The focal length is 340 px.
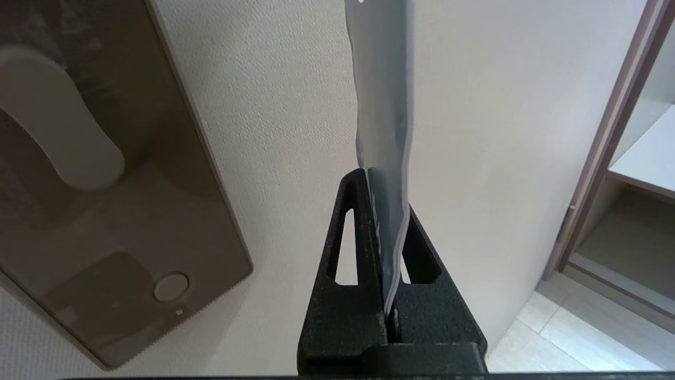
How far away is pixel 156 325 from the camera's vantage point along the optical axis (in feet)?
0.623

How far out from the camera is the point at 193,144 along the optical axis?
163 millimetres

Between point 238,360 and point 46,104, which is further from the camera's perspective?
point 238,360

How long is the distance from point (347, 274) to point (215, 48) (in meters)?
0.203

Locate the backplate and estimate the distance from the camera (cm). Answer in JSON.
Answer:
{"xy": [137, 221], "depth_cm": 15.8}

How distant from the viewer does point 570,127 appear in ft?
2.123

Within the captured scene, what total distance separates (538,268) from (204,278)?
1027 mm

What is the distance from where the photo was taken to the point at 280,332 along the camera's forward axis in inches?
11.64

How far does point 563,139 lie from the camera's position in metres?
0.648

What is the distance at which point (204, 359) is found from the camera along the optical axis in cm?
24.8

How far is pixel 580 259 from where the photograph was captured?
111.5 centimetres

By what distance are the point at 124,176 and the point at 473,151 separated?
1.235ft

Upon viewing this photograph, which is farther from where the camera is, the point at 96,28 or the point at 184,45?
the point at 184,45

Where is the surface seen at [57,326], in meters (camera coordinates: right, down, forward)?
(-0.126, 0.059, 0.154)

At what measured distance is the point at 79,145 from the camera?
0.425 feet

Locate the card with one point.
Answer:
(383,105)

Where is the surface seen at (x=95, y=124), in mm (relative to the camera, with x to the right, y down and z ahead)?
(-92, -27, 130)

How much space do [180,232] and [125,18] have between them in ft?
0.321

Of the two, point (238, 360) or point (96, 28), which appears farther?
point (238, 360)
